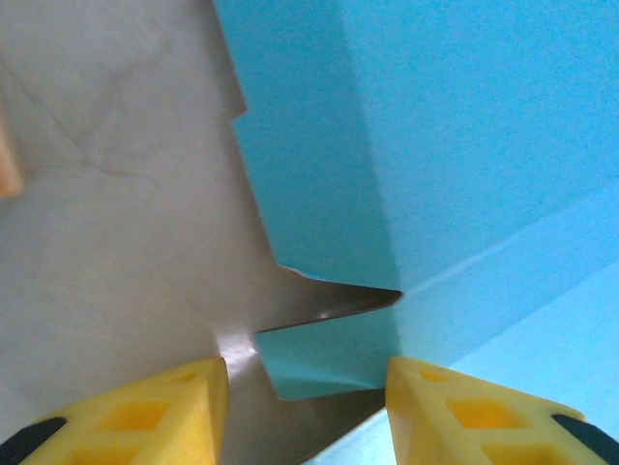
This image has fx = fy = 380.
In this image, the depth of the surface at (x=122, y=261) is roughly 78 mm.
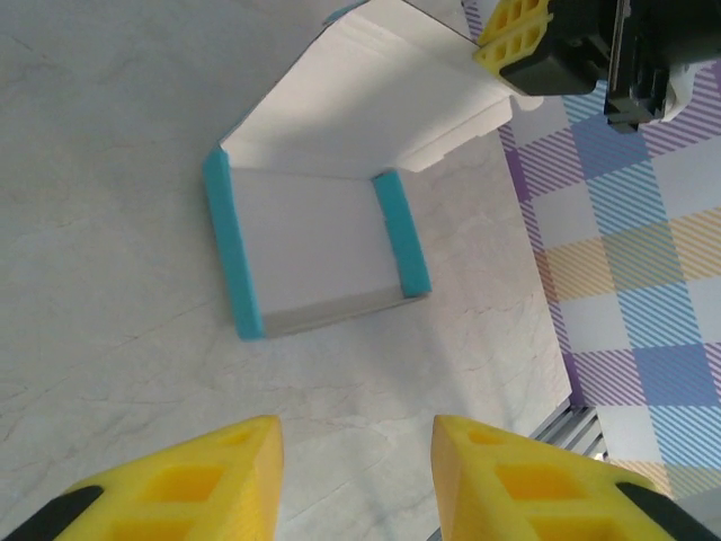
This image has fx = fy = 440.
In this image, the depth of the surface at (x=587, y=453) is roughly 665 mm.
